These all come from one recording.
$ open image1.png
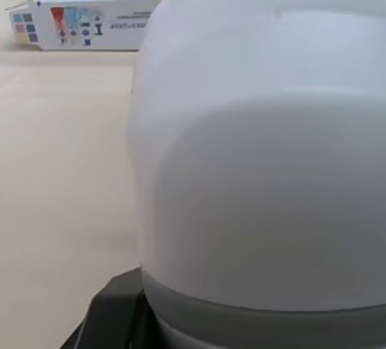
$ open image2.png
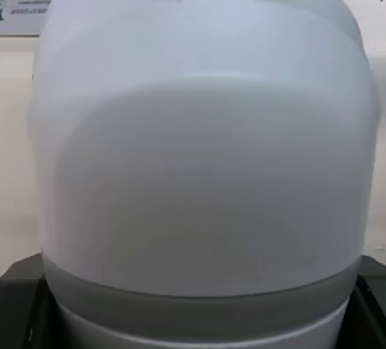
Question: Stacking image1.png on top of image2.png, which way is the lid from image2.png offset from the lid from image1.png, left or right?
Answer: Left

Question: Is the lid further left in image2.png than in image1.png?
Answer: Yes

